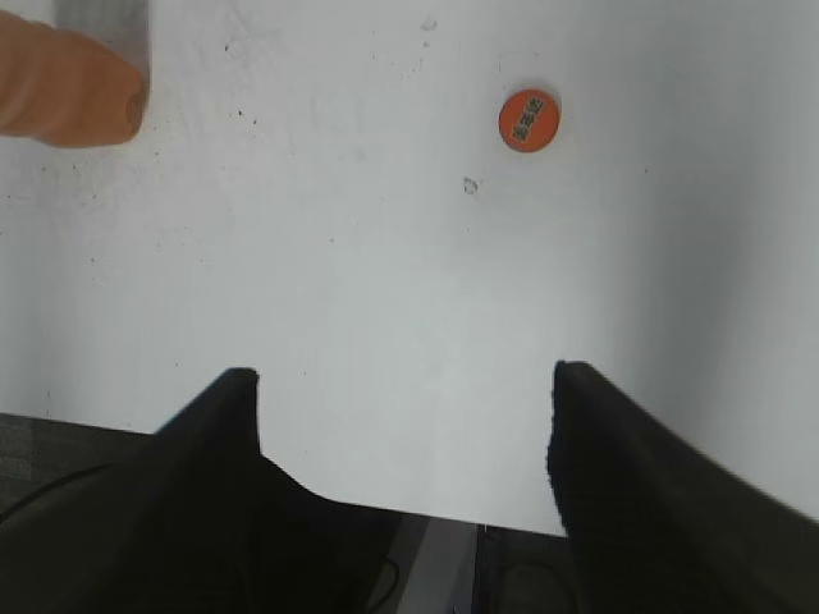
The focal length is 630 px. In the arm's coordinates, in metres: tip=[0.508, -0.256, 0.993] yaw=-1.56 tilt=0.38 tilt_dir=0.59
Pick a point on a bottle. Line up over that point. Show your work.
Bottle: at (69, 92)
Spot straight below the gripper: (485, 290)
Error right in the image: about -0.197 m
Error up in the image: about 0.096 m
Image right, in the arm's axes = (cos(yaw), sin(yaw)) = (cos(-1.56), sin(-1.56)) = (0.011, -1.000)
Image up, in the arm's axes = (-sin(yaw), cos(yaw)) = (1.000, 0.011)
Move = error right * image right + error up * image up = -0.197 * (0.011, -1.000) + 0.096 * (1.000, 0.011) = (0.094, 0.198) m
Target = tip + move = (0.508, -0.256) + (0.094, 0.198) = (0.602, -0.058) m
Distance to move = sqrt(0.094^2 + 0.198^2) = 0.219 m
Lined up before moving (within 0.02 m)? 0.219 >= 0.02, so no
